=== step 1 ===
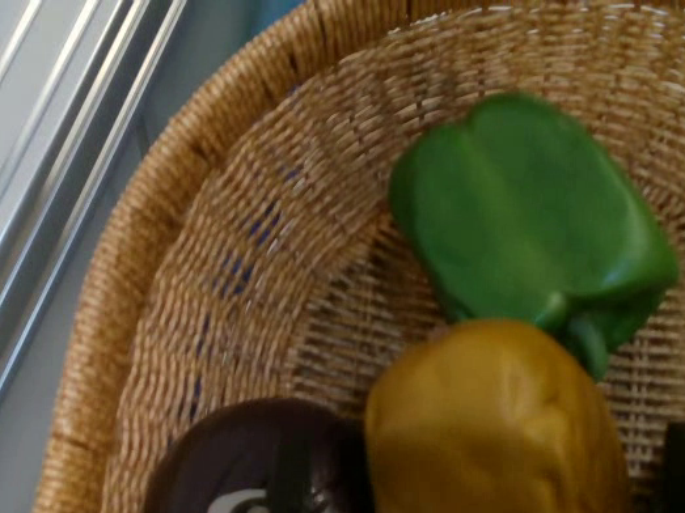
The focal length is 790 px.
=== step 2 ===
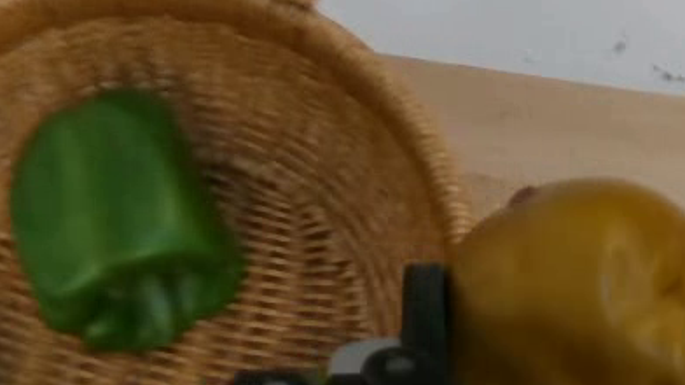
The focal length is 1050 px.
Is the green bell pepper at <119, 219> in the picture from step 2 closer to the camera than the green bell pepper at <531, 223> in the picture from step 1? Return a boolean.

false

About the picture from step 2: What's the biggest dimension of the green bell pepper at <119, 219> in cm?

about 9.1 centimetres

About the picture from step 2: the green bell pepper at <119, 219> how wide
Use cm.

about 6.4 centimetres

